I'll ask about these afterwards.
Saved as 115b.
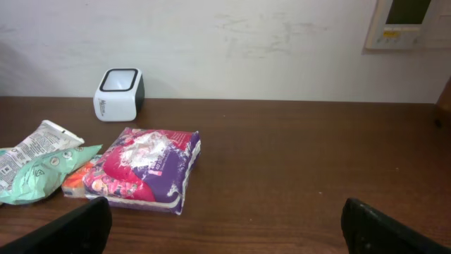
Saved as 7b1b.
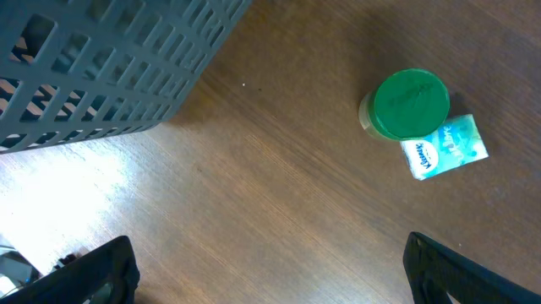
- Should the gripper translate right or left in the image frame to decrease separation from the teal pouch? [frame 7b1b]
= right
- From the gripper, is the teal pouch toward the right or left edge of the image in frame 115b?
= left
